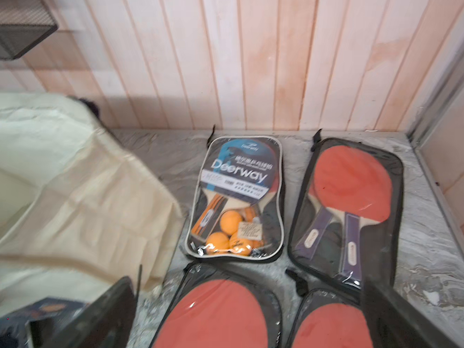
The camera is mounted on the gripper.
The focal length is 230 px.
After going 200 mm forward, am I still short of the case at <237, 216>?
Answer:
yes
gripper has to go left to reach the case at <237, 216>?
Answer:
yes
